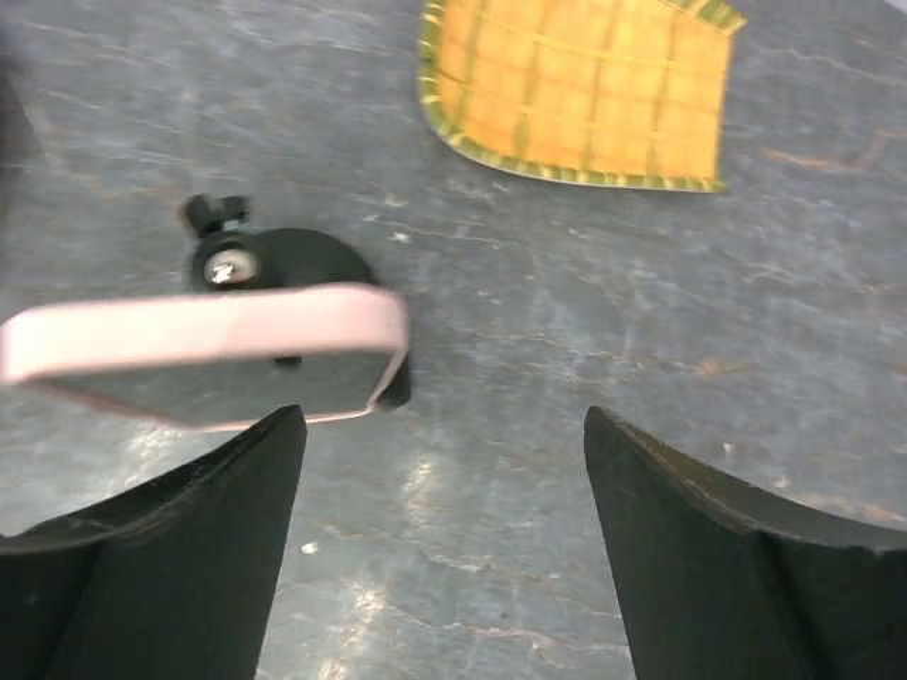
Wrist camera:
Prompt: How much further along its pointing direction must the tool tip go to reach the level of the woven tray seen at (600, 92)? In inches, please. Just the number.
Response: 11.6

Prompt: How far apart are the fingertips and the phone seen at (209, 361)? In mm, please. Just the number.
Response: 65

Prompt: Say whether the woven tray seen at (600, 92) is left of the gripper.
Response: No

